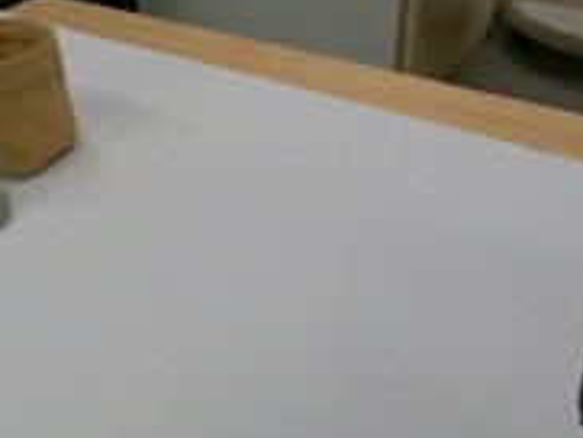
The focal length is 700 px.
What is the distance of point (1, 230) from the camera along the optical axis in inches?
14.91

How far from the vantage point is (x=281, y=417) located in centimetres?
28.1

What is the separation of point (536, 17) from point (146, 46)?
1.514 meters

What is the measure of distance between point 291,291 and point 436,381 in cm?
8.1

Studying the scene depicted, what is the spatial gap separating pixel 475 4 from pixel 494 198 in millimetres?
1630

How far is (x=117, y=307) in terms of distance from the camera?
0.329 metres

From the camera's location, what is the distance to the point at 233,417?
0.919 feet

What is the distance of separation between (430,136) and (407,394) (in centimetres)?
21.0

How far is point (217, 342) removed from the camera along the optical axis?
31.2cm

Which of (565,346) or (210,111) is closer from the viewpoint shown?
(565,346)

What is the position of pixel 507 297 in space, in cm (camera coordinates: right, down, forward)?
(9.9, 3.7, 33.7)

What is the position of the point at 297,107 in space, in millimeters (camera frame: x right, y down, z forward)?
(3, -76, 489)

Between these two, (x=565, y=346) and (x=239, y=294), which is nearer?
(x=565, y=346)

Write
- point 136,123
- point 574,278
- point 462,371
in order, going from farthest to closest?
point 136,123 > point 574,278 > point 462,371

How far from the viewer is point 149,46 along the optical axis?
24.64 inches

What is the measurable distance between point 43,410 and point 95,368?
2.9 cm

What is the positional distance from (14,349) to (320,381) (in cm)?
13.9

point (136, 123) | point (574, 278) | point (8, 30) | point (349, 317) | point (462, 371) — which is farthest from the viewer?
point (136, 123)

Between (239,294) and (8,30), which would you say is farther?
(8,30)

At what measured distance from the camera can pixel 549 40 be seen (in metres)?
1.887

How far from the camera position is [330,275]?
0.350m

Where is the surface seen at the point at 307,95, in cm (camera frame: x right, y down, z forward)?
(1.0, -8.7, 50.4)

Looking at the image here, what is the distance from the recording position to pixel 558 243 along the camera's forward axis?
0.370 metres
